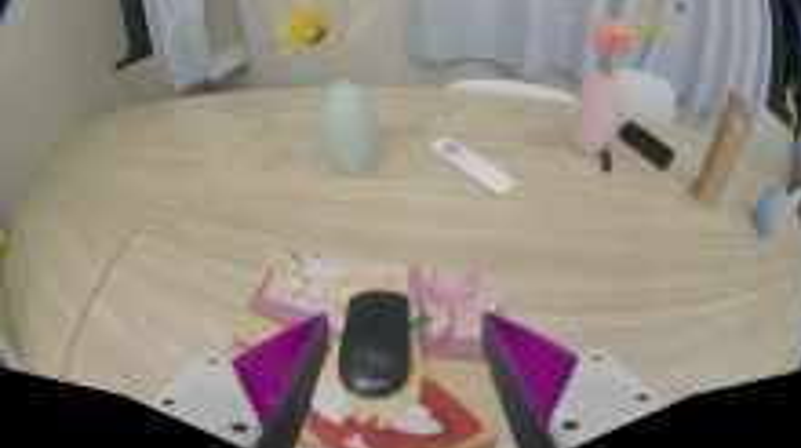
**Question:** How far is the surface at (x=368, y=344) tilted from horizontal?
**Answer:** Roughly 9 deg

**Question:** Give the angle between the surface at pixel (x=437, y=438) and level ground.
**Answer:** Roughly 0 deg

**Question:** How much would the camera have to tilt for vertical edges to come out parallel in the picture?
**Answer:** Roughly 47 deg

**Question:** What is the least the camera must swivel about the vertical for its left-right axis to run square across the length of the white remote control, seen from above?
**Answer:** Roughly 33 deg

